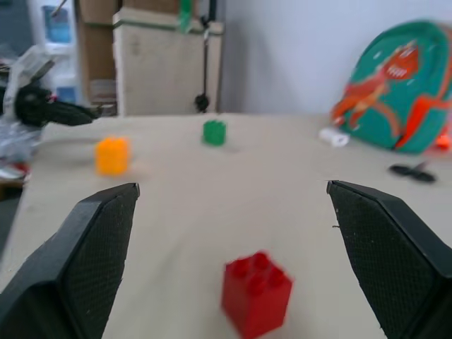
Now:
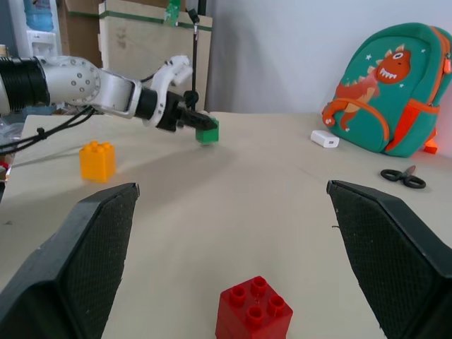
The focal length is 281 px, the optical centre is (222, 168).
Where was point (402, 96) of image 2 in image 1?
[412, 92]
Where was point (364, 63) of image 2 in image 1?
[372, 62]
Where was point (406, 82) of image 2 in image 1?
[415, 78]
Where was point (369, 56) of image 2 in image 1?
[377, 55]
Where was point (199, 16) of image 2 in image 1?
[210, 22]
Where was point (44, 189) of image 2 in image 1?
[63, 182]
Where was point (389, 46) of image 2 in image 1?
[397, 45]
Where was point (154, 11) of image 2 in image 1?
[166, 19]
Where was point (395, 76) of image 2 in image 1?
[403, 73]
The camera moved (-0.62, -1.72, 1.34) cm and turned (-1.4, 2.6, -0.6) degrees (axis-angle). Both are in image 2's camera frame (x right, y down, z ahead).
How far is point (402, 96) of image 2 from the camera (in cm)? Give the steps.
Match in image 1: (412, 92)
Lens distortion: small
With the camera's turn undone = (412, 92) rotated by (1.4, -2.6, 0.6) degrees = (396, 89)
Parallax in y = 89 - 96 = -7 px, too small to triangulate
Estimated depth ≈ 57.6 cm
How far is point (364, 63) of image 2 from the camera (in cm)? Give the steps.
Match in image 1: (372, 62)
Lens distortion: small
With the camera's turn undone = (372, 62) rotated by (1.4, -2.6, 0.6) degrees = (358, 58)
Parallax in x = 358 - 364 = -6 px, too small to triangulate
Estimated depth ≈ 68.4 cm
